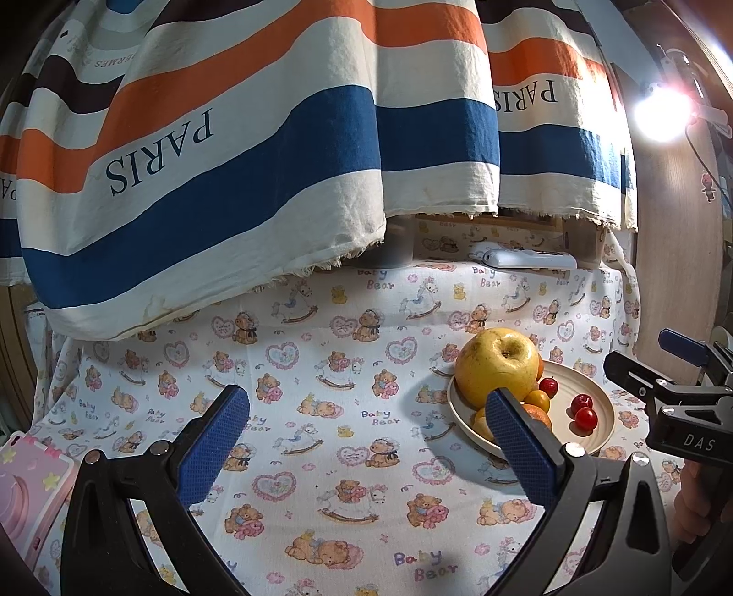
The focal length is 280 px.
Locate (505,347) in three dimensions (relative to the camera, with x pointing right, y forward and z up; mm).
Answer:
(140, 252, -41)

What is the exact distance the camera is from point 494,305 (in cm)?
31.3

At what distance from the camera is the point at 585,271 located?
12.98 inches

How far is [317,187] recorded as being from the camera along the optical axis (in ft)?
0.531

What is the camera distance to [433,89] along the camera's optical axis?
20.1 cm

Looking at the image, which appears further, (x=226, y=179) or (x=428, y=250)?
(x=428, y=250)

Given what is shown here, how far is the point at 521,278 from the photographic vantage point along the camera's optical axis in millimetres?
310

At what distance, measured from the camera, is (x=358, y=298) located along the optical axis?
0.931 ft

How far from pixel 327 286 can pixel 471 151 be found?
0.189 metres

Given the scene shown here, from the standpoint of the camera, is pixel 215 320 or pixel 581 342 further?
pixel 581 342

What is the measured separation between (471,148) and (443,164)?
0.099ft

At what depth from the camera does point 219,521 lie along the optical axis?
140mm

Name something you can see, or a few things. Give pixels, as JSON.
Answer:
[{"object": "plate", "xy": [595, 426]}, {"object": "pink case", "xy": [27, 486]}]

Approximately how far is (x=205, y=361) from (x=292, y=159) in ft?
0.770

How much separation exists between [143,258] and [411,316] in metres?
0.275

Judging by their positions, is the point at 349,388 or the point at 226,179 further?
the point at 349,388

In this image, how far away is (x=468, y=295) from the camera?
0.303m

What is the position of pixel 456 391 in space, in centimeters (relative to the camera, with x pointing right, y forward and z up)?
(9.7, 27.9, -9.1)
